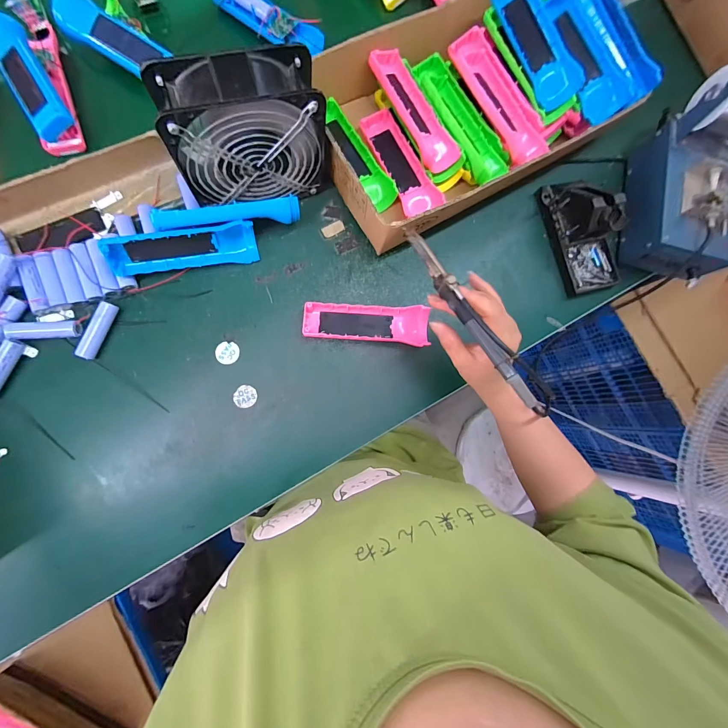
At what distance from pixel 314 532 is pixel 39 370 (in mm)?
374

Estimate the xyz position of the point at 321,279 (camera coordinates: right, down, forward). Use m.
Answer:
(-0.055, -0.109, 0.431)

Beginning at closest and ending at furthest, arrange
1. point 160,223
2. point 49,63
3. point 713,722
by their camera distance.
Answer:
1. point 713,722
2. point 160,223
3. point 49,63

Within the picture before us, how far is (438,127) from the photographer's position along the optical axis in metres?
0.423

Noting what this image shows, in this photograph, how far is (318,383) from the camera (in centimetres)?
41.6

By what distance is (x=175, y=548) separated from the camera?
0.369 metres

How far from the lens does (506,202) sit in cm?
48.3

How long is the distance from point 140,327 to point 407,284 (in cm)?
32.9

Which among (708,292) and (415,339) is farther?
(708,292)

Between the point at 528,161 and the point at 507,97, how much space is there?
0.105m

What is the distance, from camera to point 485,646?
0.578 ft

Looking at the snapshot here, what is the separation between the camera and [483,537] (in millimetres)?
231

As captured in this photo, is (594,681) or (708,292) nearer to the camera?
(594,681)

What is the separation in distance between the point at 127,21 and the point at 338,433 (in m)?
0.573

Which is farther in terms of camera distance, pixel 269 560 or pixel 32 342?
pixel 32 342

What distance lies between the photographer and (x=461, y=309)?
0.314m

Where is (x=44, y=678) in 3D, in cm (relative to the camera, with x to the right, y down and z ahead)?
(-47.3, 46.6, 49.8)

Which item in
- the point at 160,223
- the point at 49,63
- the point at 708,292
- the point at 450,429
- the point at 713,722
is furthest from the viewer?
the point at 450,429

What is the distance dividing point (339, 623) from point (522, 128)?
1.840 ft

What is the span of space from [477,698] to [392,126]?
21.46 inches

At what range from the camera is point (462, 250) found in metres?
0.467

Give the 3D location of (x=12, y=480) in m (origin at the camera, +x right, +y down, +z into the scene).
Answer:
(-0.381, 0.127, 0.364)

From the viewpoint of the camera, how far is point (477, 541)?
0.754ft
